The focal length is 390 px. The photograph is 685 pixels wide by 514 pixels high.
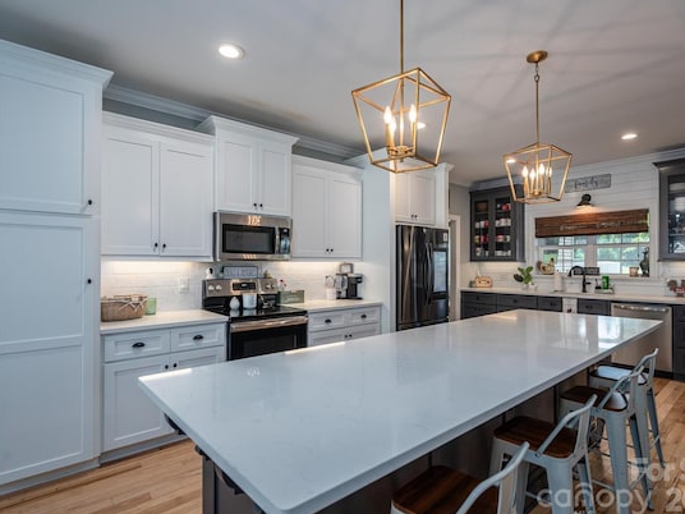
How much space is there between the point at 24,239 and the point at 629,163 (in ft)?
20.3

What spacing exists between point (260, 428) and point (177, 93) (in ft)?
9.83

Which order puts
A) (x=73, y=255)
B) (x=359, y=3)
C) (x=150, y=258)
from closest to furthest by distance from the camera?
(x=359, y=3) < (x=73, y=255) < (x=150, y=258)

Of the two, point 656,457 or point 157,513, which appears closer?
point 157,513

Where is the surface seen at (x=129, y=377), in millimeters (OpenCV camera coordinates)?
(-1433, 816, 2661)

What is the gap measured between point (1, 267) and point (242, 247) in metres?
1.59

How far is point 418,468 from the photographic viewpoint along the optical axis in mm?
1468

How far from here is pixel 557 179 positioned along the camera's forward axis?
5.60 m

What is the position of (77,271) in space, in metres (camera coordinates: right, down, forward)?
(-1.63, 0.09, 2.45)

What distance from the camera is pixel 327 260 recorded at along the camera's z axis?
4.16m

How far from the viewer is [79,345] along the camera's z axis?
2.45m

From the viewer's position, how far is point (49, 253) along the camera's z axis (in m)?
2.37

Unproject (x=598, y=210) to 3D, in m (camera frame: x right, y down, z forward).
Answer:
(3.47, -0.63, 5.16)

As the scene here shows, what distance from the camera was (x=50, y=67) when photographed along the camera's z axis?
2370 mm

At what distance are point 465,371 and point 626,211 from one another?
4710 mm

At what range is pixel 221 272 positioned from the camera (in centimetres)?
364

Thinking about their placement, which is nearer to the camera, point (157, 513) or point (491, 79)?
point (157, 513)

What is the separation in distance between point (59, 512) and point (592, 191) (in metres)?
6.28

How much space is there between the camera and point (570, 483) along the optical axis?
1398mm

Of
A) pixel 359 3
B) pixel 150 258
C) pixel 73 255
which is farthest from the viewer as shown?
pixel 150 258

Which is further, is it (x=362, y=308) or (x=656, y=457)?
(x=362, y=308)

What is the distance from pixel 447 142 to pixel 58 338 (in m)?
3.91

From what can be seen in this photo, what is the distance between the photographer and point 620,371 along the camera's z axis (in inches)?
99.6
